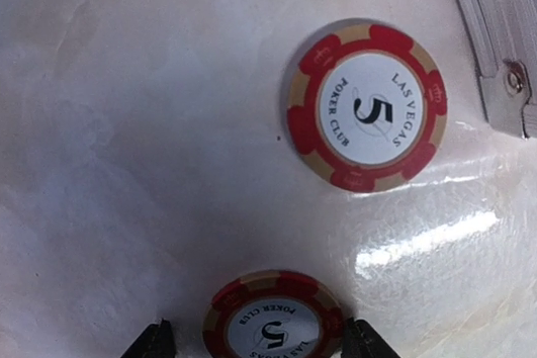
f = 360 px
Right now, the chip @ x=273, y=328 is 0.7 centimetres from the gripper tips.
